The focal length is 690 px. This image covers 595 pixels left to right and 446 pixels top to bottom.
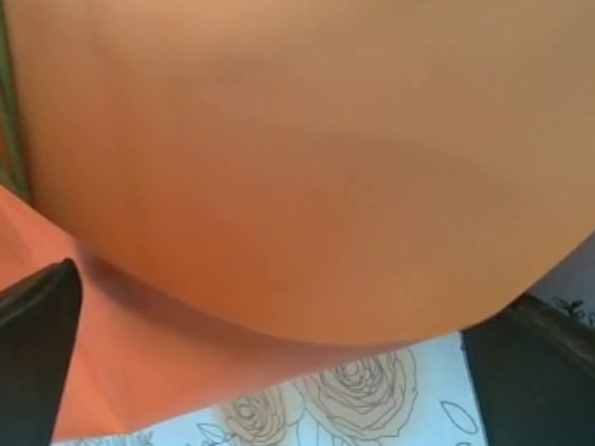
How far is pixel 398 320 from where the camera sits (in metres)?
0.163

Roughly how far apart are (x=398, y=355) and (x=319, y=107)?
63 mm

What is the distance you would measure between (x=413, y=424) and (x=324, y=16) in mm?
100

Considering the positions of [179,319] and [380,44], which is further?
[179,319]

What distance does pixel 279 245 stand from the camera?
18.3 centimetres

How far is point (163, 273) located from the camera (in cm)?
21.5

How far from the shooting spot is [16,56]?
25.4cm

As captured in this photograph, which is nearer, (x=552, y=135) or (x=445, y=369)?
(x=552, y=135)

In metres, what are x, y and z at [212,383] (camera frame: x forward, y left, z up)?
(0.190, 0.023, -0.044)

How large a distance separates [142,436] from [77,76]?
12.8cm

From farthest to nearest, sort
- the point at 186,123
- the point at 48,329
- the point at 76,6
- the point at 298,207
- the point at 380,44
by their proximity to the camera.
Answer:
the point at 76,6
the point at 186,123
the point at 298,207
the point at 380,44
the point at 48,329

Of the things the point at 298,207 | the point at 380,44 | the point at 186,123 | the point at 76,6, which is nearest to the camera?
the point at 380,44

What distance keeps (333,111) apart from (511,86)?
1.73 inches

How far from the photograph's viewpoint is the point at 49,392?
0.131m

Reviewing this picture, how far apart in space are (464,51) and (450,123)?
1.5 cm

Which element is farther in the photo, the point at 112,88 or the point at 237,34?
the point at 112,88

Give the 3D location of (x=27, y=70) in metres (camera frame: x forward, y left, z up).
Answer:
(0.251, 0.101, 0.057)

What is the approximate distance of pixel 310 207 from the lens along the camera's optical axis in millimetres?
175

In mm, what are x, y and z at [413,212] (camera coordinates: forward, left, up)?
(156, -26, 2)

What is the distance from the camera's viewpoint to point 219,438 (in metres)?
0.217

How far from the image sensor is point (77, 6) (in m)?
0.223

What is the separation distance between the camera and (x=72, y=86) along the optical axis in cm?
23.3
